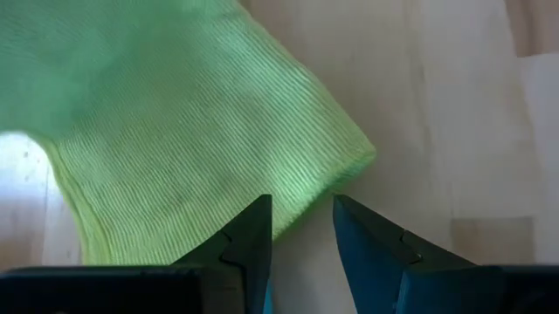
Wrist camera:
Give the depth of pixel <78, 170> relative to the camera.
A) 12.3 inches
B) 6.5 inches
B) 6.5 inches
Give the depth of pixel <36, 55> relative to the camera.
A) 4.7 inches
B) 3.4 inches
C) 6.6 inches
C) 6.6 inches
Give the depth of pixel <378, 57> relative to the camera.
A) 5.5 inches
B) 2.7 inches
A) 5.5 inches
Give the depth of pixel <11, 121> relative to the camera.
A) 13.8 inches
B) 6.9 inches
B) 6.9 inches
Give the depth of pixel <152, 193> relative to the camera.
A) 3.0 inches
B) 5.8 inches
B) 5.8 inches
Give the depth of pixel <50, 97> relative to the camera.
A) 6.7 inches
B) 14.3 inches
A) 6.7 inches
